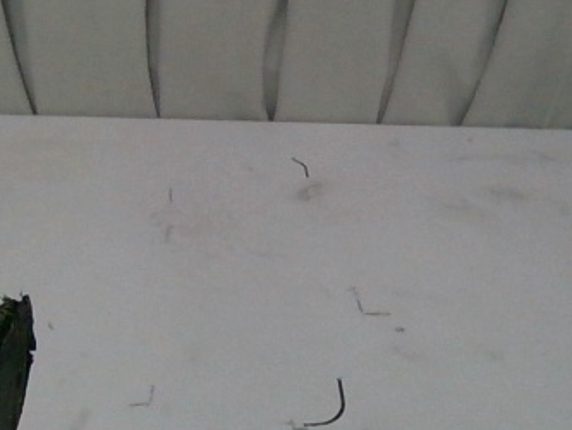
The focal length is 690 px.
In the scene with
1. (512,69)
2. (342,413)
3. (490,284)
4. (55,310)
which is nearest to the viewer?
(342,413)

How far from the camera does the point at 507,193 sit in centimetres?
61.8

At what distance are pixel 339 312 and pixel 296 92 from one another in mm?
270

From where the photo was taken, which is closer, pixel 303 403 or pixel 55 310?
pixel 303 403

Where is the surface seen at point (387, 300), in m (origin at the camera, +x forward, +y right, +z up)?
(0.491, 0.070, -0.058)

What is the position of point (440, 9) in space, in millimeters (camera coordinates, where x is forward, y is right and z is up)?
(612, 139, 185)

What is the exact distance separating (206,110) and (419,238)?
0.840 ft

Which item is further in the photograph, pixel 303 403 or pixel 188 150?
pixel 188 150

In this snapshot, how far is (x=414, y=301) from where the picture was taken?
1.612 feet

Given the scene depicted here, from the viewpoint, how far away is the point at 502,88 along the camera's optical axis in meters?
0.679

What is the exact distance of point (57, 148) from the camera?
2.049 feet

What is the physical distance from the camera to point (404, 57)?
64.7cm

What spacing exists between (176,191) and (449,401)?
0.918 feet

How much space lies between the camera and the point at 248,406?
40.4 cm

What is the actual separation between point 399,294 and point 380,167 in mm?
173

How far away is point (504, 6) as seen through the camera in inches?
24.56

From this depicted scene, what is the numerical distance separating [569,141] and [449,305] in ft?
1.011

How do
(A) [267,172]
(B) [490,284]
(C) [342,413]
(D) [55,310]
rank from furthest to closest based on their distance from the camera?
(A) [267,172], (B) [490,284], (D) [55,310], (C) [342,413]

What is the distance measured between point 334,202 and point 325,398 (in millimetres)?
209

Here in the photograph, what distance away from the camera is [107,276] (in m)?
0.487

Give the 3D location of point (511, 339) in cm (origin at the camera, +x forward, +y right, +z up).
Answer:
(46.9, 14.8, -8.1)

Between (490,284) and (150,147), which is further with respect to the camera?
(150,147)

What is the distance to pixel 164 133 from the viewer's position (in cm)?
66.0
